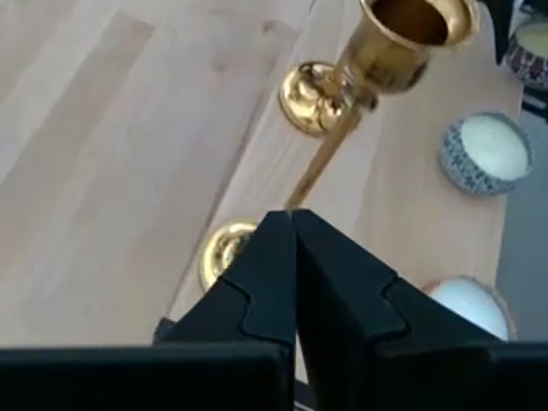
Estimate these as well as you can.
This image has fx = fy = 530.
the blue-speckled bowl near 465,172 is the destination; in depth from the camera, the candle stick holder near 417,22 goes farther
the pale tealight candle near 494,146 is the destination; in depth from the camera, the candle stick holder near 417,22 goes farther
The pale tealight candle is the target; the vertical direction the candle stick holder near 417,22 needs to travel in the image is down.
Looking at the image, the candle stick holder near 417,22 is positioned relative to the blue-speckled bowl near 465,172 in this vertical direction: up.
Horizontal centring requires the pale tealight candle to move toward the left.
